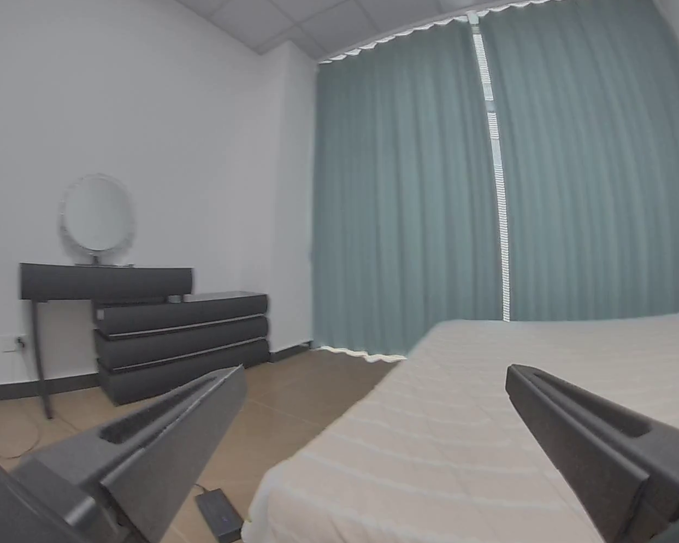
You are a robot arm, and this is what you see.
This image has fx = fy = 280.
**The spot at (313, 399) — depth?**
1.62 m

**Compared with the spot at (314, 52), is the spot at (424, 10) farther from the camera? Return a boolean.**
false

**does the spot at (342, 471) sit closer to the lens than the spot at (329, 350) does
Return a boolean.**
true

**i need the depth for the spot at (152, 258)**
1.78 m

**How far does the spot at (226, 127) lie from the point of view of this shot?**
2.19 m

**Kindly provide the distance between the spot at (226, 127) and the spot at (152, 258).**
1.25 m

